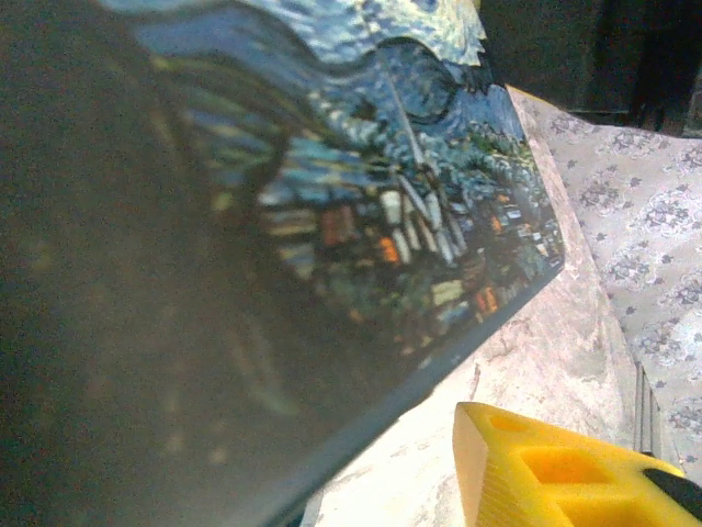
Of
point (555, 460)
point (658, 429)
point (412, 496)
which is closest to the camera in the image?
point (555, 460)

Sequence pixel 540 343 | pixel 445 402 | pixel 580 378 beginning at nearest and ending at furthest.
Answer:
pixel 445 402, pixel 540 343, pixel 580 378

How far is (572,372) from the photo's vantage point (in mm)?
344

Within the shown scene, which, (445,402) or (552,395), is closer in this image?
(445,402)

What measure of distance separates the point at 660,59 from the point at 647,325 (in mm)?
634

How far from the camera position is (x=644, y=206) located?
0.595 meters

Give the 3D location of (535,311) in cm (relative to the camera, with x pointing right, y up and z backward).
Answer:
(13.4, -3.5, -32.1)

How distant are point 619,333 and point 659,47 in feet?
1.815

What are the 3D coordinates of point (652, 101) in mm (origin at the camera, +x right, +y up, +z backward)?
(77, 42, -111)

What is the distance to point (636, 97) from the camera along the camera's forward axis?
0.395 ft

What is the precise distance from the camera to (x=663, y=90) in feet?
0.342

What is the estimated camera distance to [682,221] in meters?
0.575

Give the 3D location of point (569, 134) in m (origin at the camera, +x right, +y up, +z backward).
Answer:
(0.314, 0.191, -0.629)

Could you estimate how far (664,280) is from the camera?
0.598 m

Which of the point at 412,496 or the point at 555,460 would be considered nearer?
the point at 555,460

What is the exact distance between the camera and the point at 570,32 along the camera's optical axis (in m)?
0.115

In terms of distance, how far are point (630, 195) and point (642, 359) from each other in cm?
24.2

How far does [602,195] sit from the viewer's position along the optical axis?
0.620 metres

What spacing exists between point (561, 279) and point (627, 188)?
0.958ft

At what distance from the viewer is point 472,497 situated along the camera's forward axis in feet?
0.245

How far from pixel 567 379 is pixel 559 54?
27.9cm

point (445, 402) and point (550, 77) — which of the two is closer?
point (550, 77)

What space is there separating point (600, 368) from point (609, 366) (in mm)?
46
